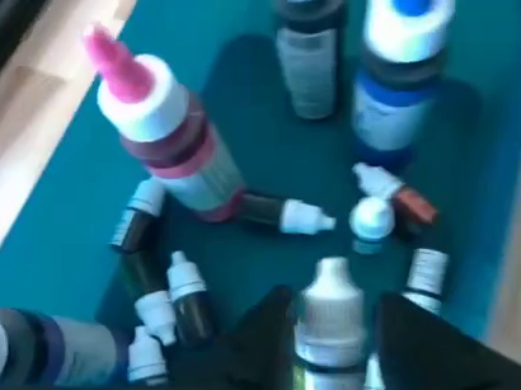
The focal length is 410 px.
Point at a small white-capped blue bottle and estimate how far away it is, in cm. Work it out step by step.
Position in the image: (397, 80)
Edges: (357, 72), (436, 87)
Size in pixels = sqrt((436 - 357)**2 + (87 - 72)**2) = 80 px
Actual size ~ 3.5 cm
Distance from the camera = focal length * actual size / size in pixels = 410 * 3.5 / 80 = 17.9 cm
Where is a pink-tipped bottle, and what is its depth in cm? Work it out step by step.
Position in the image: (151, 108)
Edges: (128, 151), (191, 93)
Size in pixels = sqrt((191 - 128)**2 + (151 - 93)**2) = 86 px
Actual size ~ 3.7 cm
Distance from the camera = focal length * actual size / size in pixels = 410 * 3.7 / 86 = 17.6 cm
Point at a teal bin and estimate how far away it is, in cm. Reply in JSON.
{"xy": [52, 275], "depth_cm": 24.7}
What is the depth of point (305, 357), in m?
0.123
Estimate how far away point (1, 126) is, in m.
0.308
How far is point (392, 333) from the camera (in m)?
0.089
